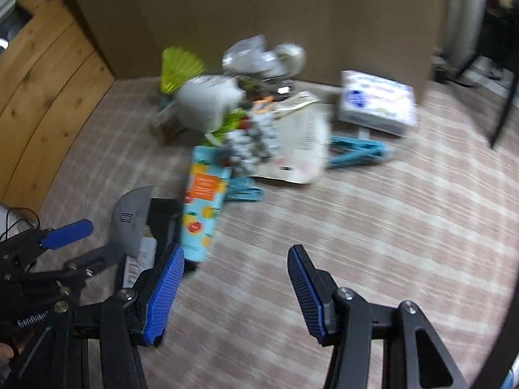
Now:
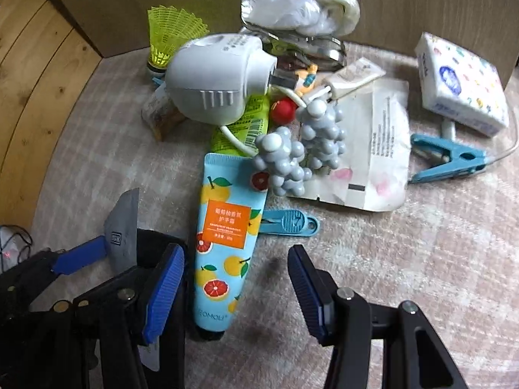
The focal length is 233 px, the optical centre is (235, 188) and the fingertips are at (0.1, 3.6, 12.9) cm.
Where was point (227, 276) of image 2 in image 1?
[202, 218]
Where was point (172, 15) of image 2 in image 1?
[178, 55]
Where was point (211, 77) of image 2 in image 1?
[202, 103]
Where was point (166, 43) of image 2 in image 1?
[173, 76]
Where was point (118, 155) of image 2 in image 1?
[130, 155]
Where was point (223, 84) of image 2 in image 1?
[209, 107]
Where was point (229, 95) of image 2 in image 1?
[213, 115]
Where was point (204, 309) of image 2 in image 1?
[186, 242]
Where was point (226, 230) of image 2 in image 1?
[204, 190]
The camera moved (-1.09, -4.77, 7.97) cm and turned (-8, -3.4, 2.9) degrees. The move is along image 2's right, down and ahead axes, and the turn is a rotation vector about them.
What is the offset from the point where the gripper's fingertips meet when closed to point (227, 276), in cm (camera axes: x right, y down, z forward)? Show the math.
Same point in image 1: (202, 218)
Lens distortion: small
Without the rotation = (202, 218) rotated by (8, 3.4, -2.9) degrees = (217, 186)
Shift in y = 186 - 276 = -90 px
Pixels from centre = 186 - 188 = -2 px
Depth = (focal length * move down - pixels from centre * move ahead) / shift = (233 * (-4.77) - (-2) * 7.97) / (-90) = (-1111.41 - (-15.94)) / (-90) = -1095.47 / (-90) = 12.2 cm
Right of the camera ≈ -0.5 cm
Down from the camera ≈ 4.8 cm
Offset = (right, down, depth) - fingertips = (-0.5, 4.8, 12.2) - (0.1, 3.6, 12.9) = (-0.6, 1.2, -0.7) cm
Between the fingers? yes
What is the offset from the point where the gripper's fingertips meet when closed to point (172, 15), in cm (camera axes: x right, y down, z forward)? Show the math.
Same point in image 1: (178, 55)
Lens distortion: too large to triangulate
Depth ≈ 18.0 cm
Right of the camera ≈ -6.4 cm
Down from the camera ≈ -17.3 cm
Offset = (right, down, depth) - fingertips = (-6.4, -17.3, 18.0) - (0.1, 3.6, 12.9) = (-6.5, -20.9, 5.1) cm
Between the fingers? no
